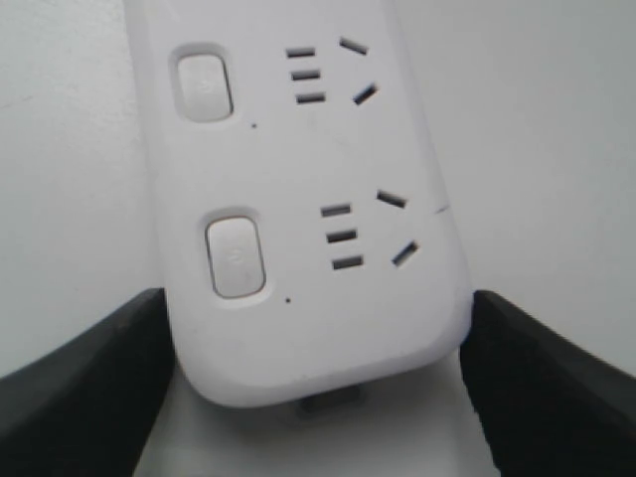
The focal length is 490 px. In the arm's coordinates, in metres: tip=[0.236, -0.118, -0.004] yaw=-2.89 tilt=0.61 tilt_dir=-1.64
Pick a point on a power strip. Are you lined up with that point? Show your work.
Power strip: at (316, 275)
Going straight down, the gripper lands at: (323, 346)
Error right in the image: about -0.008 m
Error up in the image: about 0.014 m
Image right, in the arm's axes = (cos(yaw), sin(yaw)) = (cos(-2.89), sin(-2.89)) = (-0.969, -0.249)
Image up, in the arm's axes = (-sin(yaw), cos(yaw)) = (0.249, -0.969)
Move = error right * image right + error up * image up = -0.008 * (-0.969, -0.249) + 0.014 * (0.249, -0.969) = (0.011, -0.012) m
Target = tip + move = (0.236, -0.118) + (0.011, -0.012) = (0.247, -0.130) m
Distance to move = sqrt(0.011^2 + (-0.012)^2) = 0.016 m
Lined up (within 0.02 m)? 0.016 < 0.02, so yes
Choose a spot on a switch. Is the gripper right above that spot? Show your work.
Switch: at (233, 238)
Going straight down, the gripper lands at: (323, 346)
Error right in the image: about -0.024 m
Error up in the image: about 0.022 m
Image right, in the arm's axes = (cos(yaw), sin(yaw)) = (cos(-2.89), sin(-2.89)) = (-0.969, -0.249)
Image up, in the arm's axes = (-sin(yaw), cos(yaw)) = (0.249, -0.969)
Move = error right * image right + error up * image up = -0.024 * (-0.969, -0.249) + 0.022 * (0.249, -0.969) = (0.029, -0.015) m
Target = tip + move = (0.236, -0.118) + (0.029, -0.015) = (0.265, -0.133) m
Distance to move = sqrt(0.029^2 + (-0.015)^2) = 0.033 m
Lined up (within 0.02 m)? 0.033 >= 0.02, so no
